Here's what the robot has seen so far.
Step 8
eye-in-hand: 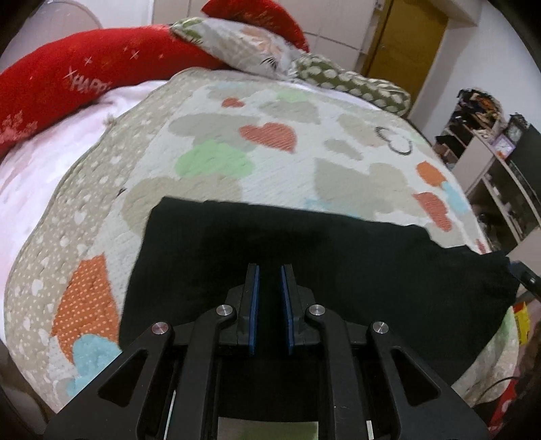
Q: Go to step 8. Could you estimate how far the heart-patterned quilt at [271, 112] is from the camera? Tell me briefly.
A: 14.0 in, roughly.
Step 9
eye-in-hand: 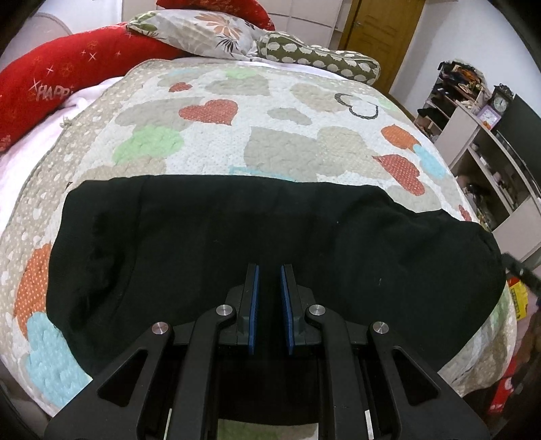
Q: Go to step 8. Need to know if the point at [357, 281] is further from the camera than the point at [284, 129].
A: No.
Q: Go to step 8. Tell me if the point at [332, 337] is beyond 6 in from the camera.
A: No.
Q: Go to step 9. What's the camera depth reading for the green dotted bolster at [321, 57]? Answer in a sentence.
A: I'd say 19.5 in.
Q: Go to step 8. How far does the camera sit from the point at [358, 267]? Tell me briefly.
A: Estimated at 6.0 in.
